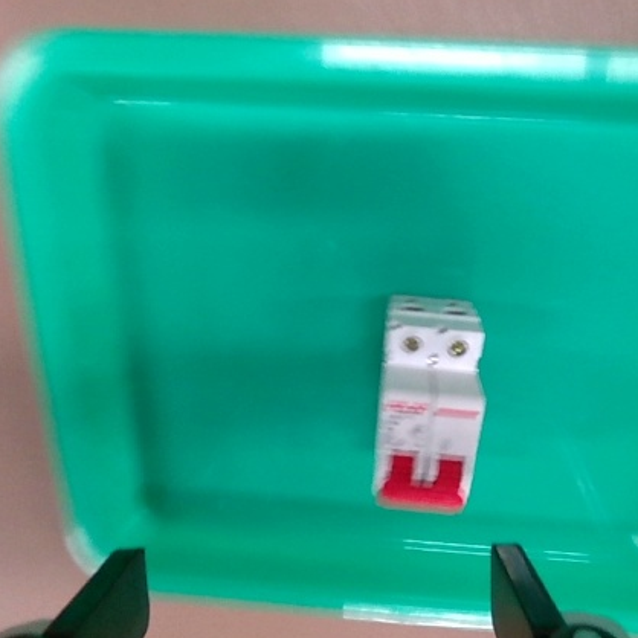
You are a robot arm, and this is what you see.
What lateral offset do the fingertips have to make up to be aligned with the breaker? No need to be exact.

4 cm to the right

Estimate the sideways and vertical offset of the tray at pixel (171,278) from the gripper's line of sight. No need to be exact.

7 cm to the left, 8 cm up

Should the gripper go up or down in the onboard camera view so it's aimed squarely at the breaker?

Up

